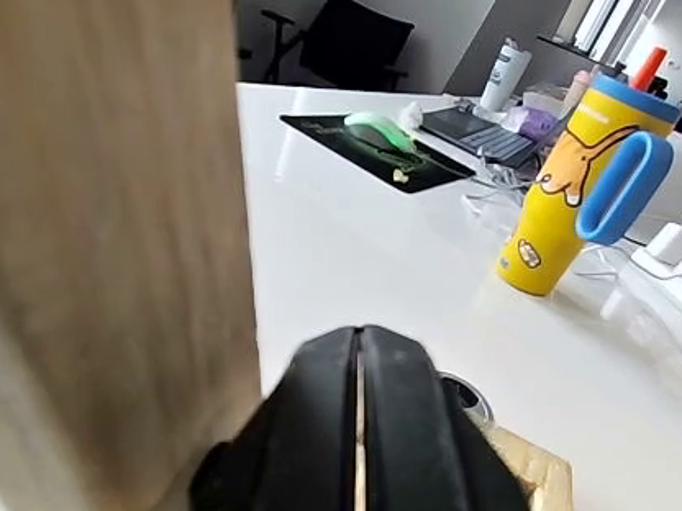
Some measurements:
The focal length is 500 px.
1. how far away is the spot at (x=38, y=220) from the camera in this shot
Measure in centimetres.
Around 5.1 centimetres.
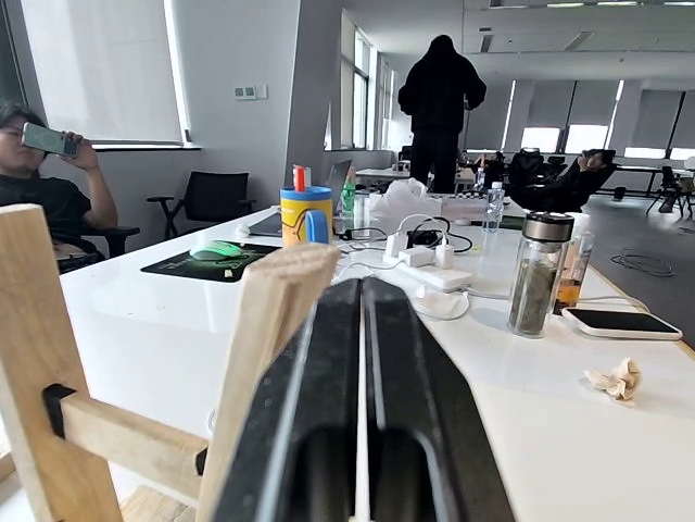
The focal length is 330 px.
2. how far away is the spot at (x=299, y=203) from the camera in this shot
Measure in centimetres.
Around 51.1 centimetres.
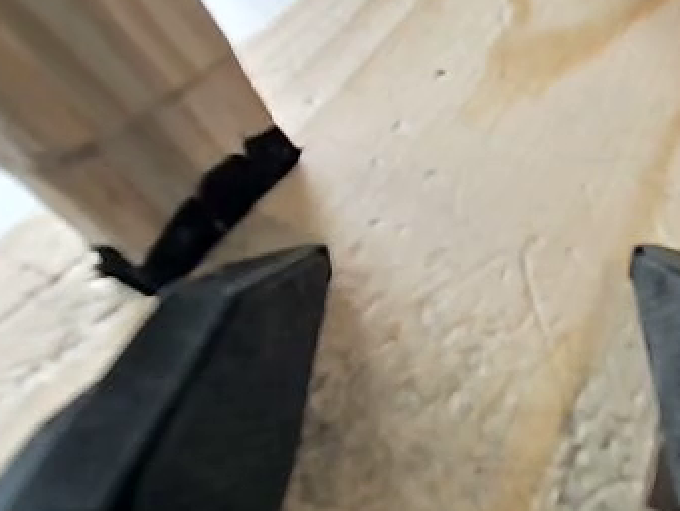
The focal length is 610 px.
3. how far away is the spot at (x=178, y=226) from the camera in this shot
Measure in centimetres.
Around 11.1 centimetres.
